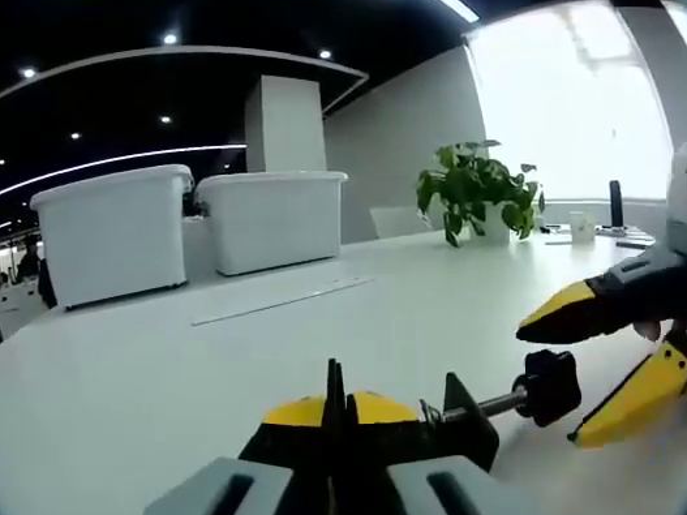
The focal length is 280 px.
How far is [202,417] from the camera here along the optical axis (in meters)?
0.134

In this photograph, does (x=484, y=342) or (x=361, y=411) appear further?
(x=484, y=342)

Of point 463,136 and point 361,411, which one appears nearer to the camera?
point 361,411

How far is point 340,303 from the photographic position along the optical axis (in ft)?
1.171

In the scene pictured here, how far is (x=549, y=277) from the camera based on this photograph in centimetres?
33.9

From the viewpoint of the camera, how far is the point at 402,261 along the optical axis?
0.623 m

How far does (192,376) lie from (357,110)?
406.2cm

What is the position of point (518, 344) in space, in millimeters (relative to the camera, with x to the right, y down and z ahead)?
(140, 69, 180)

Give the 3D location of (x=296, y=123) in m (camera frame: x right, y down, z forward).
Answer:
(-0.531, -1.532, 2.850)

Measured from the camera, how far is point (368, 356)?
0.206 meters

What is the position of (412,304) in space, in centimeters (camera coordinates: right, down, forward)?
(8.3, 5.6, 31.9)

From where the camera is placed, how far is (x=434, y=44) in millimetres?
2249

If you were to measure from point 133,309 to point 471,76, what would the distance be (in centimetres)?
298.6

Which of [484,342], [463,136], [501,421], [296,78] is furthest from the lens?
[296,78]

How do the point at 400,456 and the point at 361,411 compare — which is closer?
the point at 400,456

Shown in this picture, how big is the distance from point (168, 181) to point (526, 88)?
2.630 meters

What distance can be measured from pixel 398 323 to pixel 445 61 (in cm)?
309.0

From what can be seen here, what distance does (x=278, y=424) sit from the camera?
2.85 inches

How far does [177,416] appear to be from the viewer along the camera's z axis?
5.16 inches

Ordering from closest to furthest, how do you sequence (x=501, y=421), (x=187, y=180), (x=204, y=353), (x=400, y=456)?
(x=400, y=456) → (x=501, y=421) → (x=204, y=353) → (x=187, y=180)

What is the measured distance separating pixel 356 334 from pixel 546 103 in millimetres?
2517

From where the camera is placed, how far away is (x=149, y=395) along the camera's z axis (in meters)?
0.149

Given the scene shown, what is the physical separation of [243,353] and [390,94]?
11.733 ft
